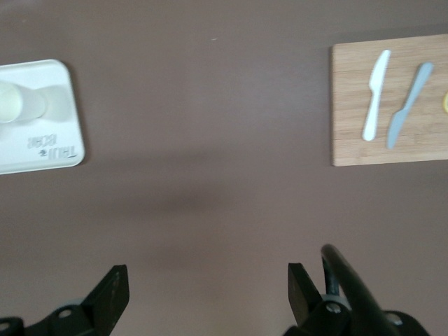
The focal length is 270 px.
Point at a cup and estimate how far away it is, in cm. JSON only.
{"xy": [18, 104], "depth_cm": 49.7}
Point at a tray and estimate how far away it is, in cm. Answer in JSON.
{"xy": [42, 150], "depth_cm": 58.5}
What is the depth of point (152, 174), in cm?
58.8
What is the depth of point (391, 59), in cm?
51.5
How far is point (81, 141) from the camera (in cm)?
57.8
